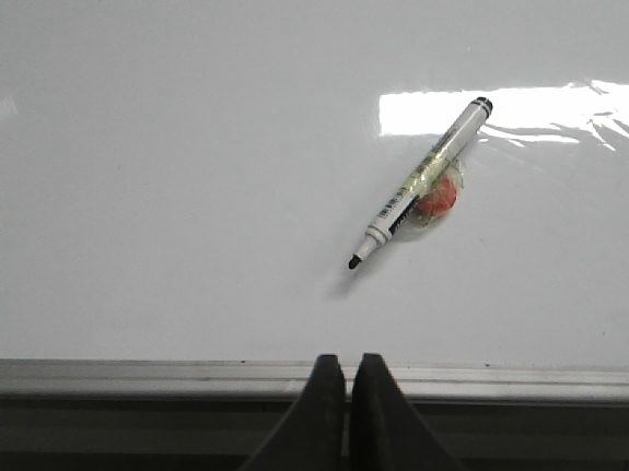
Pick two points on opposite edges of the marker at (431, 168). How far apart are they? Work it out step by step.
True size ≈ 13.4 cm
Endpoints: (349, 267), (489, 100)
Apparent size = √((489 - 349)² + (267 - 100)²) = 218 px
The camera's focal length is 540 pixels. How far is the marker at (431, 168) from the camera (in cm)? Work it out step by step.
Distance from the camera = focal length · true size / apparent size = 540 · 13.4 / 218 = 33.2 cm
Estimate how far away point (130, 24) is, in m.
0.360
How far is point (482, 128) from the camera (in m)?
0.350
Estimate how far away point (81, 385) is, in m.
0.292
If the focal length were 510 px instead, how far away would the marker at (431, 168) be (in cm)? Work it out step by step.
Distance from the camera = focal length · true size / apparent size = 510 · 13.4 / 218 = 31.3 cm
